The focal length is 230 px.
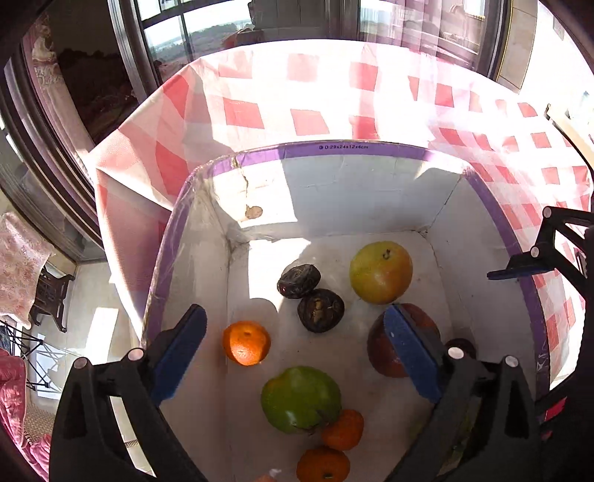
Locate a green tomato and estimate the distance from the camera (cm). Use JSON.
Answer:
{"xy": [301, 399], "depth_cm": 12.8}

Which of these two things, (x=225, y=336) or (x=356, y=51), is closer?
(x=225, y=336)

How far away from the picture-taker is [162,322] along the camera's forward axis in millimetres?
108

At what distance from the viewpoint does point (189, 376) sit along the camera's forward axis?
12.4 cm

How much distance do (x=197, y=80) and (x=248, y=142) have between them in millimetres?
121

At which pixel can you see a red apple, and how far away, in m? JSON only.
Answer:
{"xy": [386, 356], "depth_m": 0.155}

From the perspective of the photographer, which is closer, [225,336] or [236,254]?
[225,336]

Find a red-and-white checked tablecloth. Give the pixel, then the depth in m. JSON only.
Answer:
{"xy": [334, 104], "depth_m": 0.349}

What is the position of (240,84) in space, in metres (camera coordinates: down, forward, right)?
(-0.246, 0.282, -0.086)

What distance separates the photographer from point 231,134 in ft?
0.832

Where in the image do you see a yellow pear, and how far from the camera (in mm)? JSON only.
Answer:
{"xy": [380, 272], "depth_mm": 179}

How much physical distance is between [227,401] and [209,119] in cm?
30.9

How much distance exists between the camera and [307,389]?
13.3 centimetres

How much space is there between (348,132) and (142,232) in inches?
14.05

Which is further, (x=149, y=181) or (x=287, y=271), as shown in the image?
(x=287, y=271)

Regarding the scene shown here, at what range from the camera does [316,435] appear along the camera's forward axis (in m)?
0.152

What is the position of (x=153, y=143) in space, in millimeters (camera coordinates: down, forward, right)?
(-80, 144, -114)

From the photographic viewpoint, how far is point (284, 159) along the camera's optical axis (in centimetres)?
17.7

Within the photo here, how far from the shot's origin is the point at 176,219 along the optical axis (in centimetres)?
13.2

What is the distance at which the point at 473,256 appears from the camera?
172 millimetres

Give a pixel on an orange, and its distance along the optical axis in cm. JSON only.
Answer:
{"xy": [245, 342], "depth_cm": 17.3}

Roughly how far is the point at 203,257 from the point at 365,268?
0.438 feet
